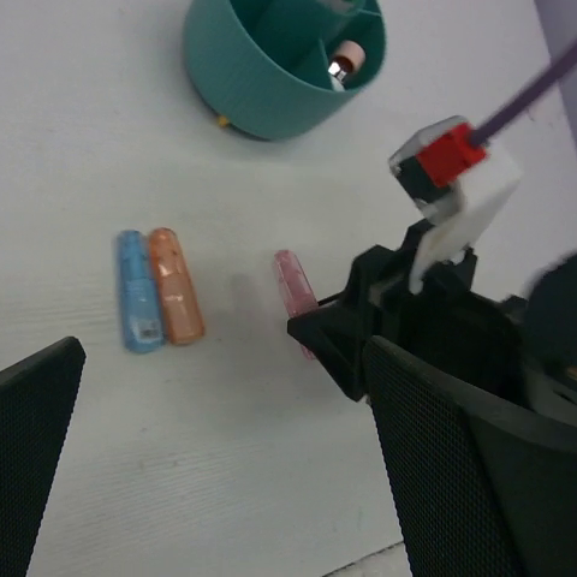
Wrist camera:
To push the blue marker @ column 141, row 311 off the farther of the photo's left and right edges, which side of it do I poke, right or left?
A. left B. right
A
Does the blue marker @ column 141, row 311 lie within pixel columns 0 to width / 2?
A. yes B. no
A
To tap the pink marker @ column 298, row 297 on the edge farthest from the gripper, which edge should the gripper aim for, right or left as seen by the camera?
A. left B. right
B
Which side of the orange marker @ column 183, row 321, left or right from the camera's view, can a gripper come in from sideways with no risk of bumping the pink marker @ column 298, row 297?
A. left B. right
A
